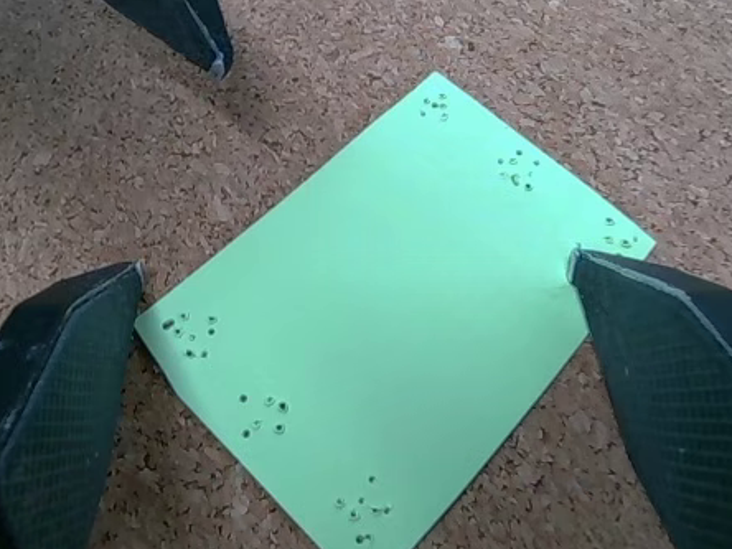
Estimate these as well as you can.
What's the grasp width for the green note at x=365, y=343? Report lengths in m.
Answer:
Approximately 0.052 m.
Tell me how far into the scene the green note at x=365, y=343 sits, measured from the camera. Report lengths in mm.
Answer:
Approximately 100 mm.
